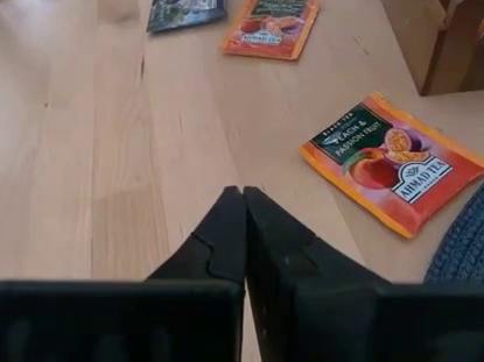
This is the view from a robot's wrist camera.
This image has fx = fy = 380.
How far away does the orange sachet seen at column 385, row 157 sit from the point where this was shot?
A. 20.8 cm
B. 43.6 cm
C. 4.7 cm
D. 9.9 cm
A
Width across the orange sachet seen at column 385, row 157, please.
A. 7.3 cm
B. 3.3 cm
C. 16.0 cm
A
